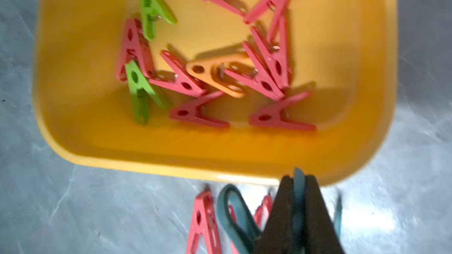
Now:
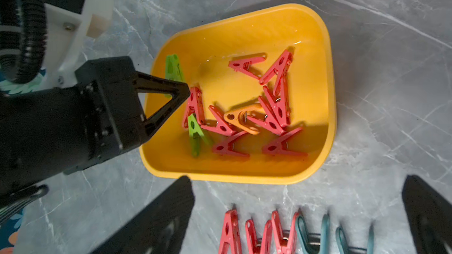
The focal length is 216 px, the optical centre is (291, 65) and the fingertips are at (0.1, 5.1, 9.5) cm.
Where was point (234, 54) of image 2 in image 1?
out of view
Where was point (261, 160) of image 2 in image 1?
[247, 132]
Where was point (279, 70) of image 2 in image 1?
[277, 3]
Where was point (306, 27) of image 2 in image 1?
out of view
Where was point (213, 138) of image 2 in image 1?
[170, 98]
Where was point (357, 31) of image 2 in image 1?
out of view
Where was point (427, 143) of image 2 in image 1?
out of view
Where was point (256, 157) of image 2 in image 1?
[240, 128]
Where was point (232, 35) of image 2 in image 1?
out of view
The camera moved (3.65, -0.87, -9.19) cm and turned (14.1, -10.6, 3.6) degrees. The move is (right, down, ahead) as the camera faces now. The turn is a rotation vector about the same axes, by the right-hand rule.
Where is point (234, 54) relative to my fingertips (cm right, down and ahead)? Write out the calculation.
Match in image 1: out of view, so can't triangulate
Depth ~ 31.9 cm
Right of the camera = (x - centre x) * depth / focal length = (234 - 291) * 31.9 / 216 = -8.4 cm
Down from the camera = (y - centre y) * depth / focal length = (54 - 65) * 31.9 / 216 = -1.6 cm
From the fingertips = (right, down, depth) - fingertips = (-8.4, -1.6, 31.9) - (0.1, 5.1, 9.5) = (-8.5, -6.7, 22.4) cm
Would the fingertips close on that exact spot? no
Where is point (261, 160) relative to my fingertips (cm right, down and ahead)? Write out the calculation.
Match in image 1: (247, 132)
Lens distortion: small, but non-square pixels can throw off triangulation
Depth ~ 25.5 cm
Right of the camera ~ -3.6 cm
Down from the camera ~ 10.5 cm
From the fingertips = (right, down, depth) - fingertips = (-3.6, 10.5, 25.5) - (0.1, 5.1, 9.5) = (-3.7, 5.4, 16.0) cm
Would the fingertips close on that exact spot? no
